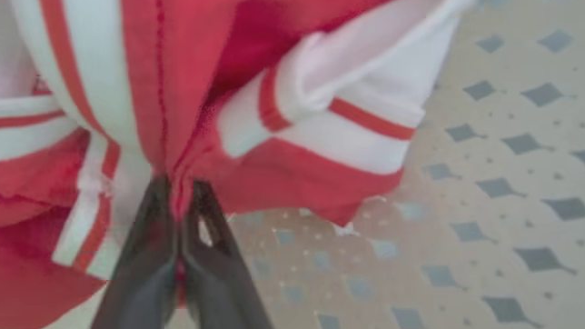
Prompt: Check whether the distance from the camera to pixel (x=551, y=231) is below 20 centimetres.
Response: Yes

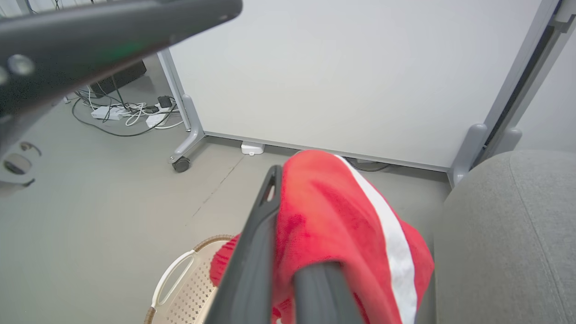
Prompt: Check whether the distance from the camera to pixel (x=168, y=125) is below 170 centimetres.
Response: Yes

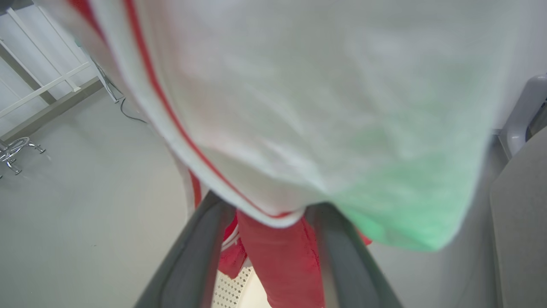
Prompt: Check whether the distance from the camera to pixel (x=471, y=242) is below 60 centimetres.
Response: Yes

